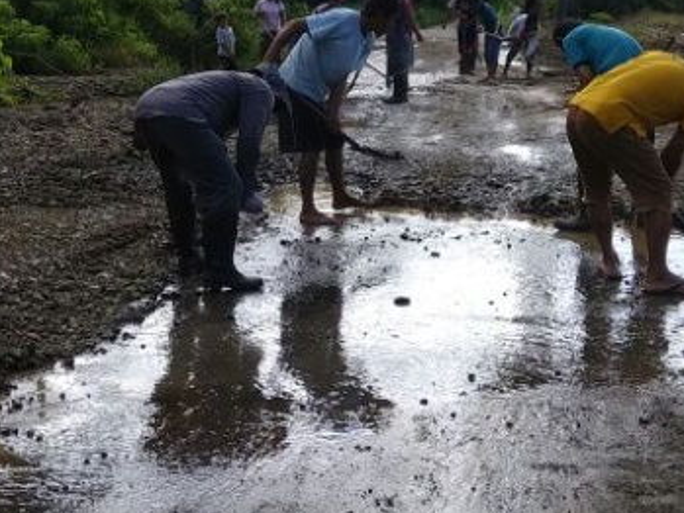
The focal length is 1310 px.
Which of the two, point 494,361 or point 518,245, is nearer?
point 494,361

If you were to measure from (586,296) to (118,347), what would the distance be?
2575mm

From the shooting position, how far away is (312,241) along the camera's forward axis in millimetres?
8248

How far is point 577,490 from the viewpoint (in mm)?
4527

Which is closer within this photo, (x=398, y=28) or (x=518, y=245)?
(x=518, y=245)

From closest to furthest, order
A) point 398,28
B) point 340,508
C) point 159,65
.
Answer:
point 340,508 < point 398,28 < point 159,65

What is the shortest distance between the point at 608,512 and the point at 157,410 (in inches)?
75.1

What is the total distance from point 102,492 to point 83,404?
93cm

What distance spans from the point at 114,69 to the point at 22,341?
14410mm

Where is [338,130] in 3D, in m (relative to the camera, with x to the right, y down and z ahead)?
(-0.03, -0.82, 8.51)

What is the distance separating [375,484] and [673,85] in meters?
3.16

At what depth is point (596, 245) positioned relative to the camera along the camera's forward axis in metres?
8.33

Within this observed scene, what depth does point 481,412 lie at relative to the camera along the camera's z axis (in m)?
5.35

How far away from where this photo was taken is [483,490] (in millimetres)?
4531

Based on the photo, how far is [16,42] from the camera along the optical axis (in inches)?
726

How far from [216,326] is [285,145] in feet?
7.00

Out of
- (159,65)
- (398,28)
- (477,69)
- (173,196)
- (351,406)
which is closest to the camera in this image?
(351,406)

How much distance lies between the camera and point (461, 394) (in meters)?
5.56

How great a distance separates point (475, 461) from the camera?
4.80 m

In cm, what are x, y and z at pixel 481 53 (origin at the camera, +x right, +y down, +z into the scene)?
(305, -446, 2889)

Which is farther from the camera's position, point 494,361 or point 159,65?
point 159,65

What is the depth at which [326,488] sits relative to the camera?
14.9ft

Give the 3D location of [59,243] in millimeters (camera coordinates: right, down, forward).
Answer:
(-1678, -75, 7748)
